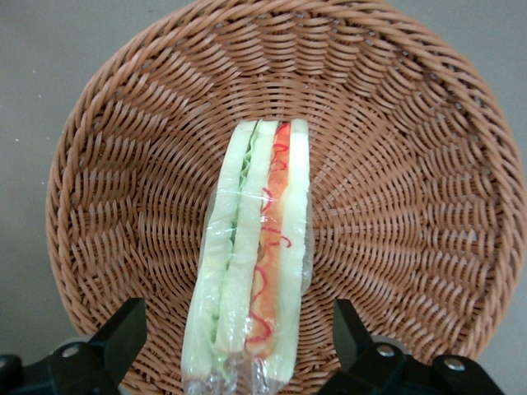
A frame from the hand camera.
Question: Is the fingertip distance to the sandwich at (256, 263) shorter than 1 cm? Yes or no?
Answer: no

